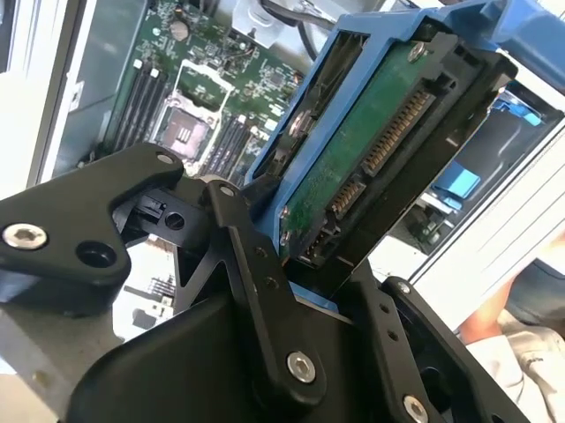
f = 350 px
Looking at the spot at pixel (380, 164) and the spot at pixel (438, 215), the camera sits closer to the spot at pixel (380, 164).
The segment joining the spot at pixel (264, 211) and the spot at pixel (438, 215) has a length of 32.0 cm.
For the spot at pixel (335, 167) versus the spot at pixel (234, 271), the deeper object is the spot at pixel (335, 167).
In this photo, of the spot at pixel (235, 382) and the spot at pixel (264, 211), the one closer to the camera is the spot at pixel (235, 382).
